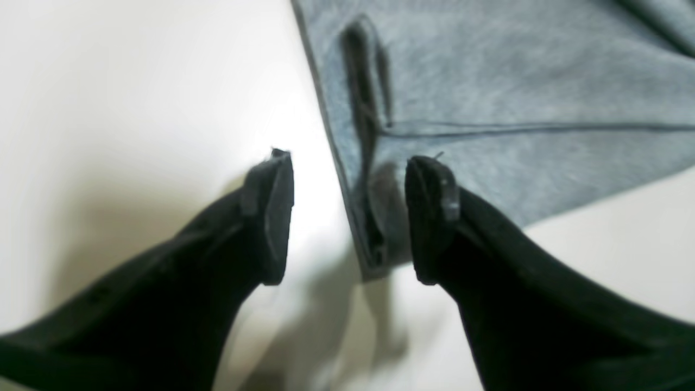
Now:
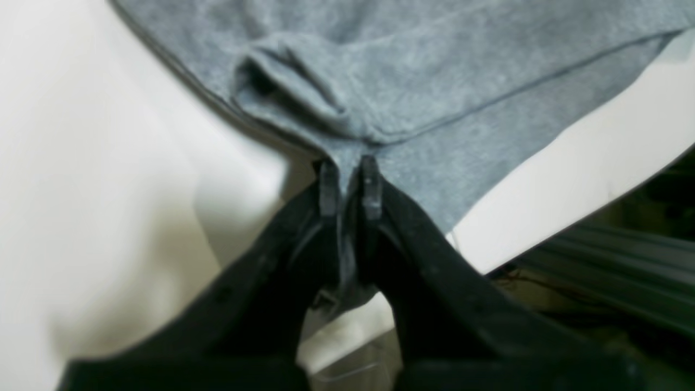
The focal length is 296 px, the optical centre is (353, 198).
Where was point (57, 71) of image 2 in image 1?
[191, 117]
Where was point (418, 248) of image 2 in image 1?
on the gripper
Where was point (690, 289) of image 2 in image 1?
out of view
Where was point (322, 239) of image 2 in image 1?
on the gripper
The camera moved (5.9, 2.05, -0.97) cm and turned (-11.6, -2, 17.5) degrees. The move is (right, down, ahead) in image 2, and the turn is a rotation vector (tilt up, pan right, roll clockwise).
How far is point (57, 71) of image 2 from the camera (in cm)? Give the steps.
In image 1: (191, 117)
Lens distortion: small
Corrected for the turn = (191, 117) rotated by (11.6, 2, -17.5) degrees = (168, 107)
Shift in x = 168 − 57 = 111 px
Pixels from centre = 168 − 353 = -185 px
Depth = (focal length × move right − pixels from centre × move ahead) ÷ shift = (296 × 5.9 − (-185) × (-0.97)) ÷ 111 = (1746.4 − 179.45) ÷ 111 = 1566.95 ÷ 111 = 14.1 cm
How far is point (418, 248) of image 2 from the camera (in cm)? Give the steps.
In image 1: it moves with the camera, so can't triangulate
Depth ≈ 7.3 cm
